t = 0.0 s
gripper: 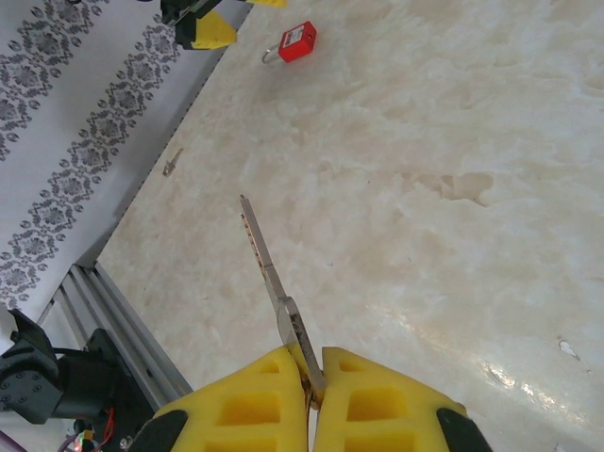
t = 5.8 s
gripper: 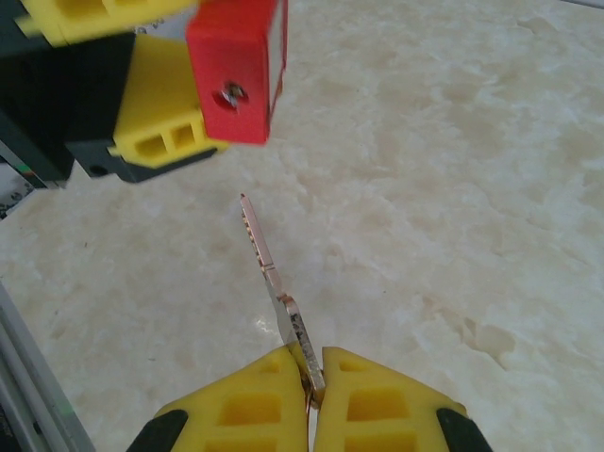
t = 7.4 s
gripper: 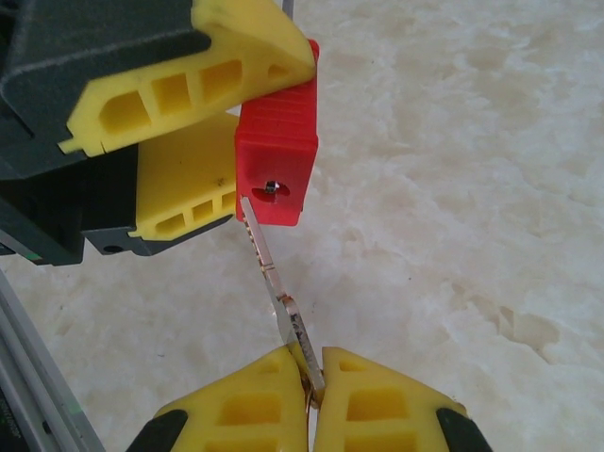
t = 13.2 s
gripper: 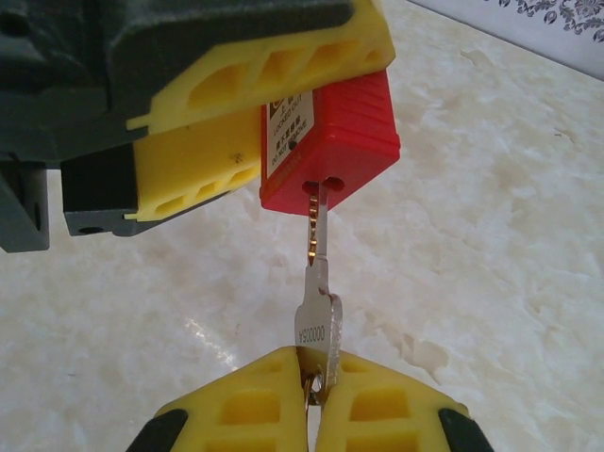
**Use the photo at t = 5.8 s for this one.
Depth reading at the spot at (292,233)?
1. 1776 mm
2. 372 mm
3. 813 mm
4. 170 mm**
2

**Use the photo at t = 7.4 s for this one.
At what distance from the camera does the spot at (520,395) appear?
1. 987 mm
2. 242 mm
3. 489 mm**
2

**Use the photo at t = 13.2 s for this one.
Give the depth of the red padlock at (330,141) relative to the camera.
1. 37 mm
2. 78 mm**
2

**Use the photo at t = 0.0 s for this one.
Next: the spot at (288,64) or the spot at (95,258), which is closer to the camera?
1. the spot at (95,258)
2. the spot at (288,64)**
2

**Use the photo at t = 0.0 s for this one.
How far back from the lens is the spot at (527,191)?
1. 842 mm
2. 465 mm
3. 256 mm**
3

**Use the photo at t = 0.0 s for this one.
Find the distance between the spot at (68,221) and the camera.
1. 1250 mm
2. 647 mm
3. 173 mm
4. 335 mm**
2

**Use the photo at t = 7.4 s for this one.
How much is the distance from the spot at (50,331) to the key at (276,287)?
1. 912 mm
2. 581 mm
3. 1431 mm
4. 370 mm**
4

